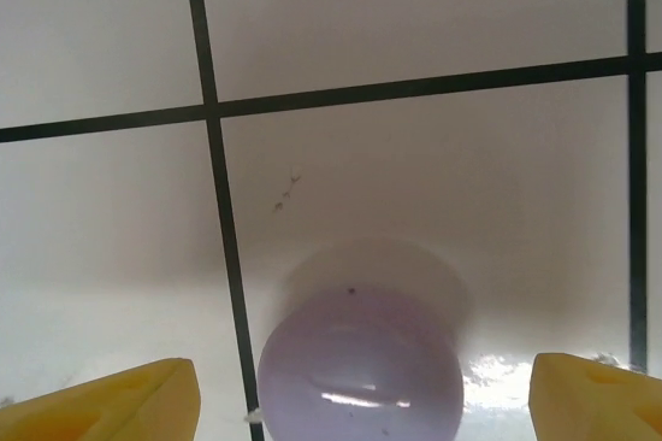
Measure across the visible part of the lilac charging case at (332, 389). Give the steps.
Real size: about 4.8 cm
Edge pixels: (258, 389), (461, 389)
Apparent size = 461 - 258 = 203 px
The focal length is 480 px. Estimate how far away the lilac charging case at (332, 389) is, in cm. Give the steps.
Distance from the camera = focal length * real size / apparent size = 480 * 4.8 / 203 = 11.3 cm
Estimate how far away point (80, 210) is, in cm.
13.3
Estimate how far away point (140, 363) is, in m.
0.138
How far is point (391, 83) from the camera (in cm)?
11.2
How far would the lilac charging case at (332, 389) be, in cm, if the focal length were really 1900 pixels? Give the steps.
Distance from the camera = focal length * real size / apparent size = 1900 * 4.8 / 203 = 44.9 cm
